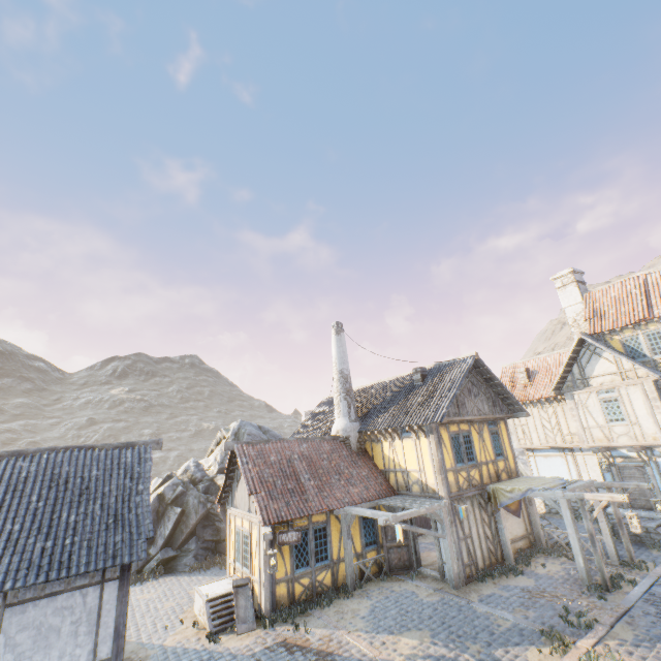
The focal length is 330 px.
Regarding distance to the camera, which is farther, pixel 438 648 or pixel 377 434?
pixel 377 434

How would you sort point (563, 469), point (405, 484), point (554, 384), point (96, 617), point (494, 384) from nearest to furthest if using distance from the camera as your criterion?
1. point (96, 617)
2. point (405, 484)
3. point (494, 384)
4. point (554, 384)
5. point (563, 469)

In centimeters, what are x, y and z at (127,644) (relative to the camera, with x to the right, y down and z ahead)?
(-641, 994, 1045)

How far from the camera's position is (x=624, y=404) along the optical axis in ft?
55.6

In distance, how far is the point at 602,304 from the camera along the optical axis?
1933cm

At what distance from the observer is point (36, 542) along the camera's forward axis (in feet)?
27.5

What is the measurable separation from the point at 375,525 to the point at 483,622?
5316 mm

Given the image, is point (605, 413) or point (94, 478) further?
point (605, 413)

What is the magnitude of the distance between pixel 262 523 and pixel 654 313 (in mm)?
20720

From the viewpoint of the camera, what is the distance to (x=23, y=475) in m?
9.52

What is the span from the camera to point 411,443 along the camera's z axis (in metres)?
14.8

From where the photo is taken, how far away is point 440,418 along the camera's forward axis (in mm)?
13102

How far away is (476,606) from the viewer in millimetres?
10766

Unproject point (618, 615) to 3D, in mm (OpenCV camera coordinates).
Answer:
(8288, 8199, 9523)

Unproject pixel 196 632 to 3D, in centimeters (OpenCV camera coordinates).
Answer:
(-437, 987, 1080)

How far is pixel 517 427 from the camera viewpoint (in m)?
22.8

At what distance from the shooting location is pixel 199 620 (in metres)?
11.6

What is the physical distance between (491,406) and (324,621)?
11362 mm

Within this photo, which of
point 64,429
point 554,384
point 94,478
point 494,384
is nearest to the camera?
point 94,478

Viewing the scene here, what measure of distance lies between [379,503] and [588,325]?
616 inches

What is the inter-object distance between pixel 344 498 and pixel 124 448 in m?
8.64

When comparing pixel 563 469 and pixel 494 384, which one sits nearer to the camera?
pixel 494 384

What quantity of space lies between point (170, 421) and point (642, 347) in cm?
8410
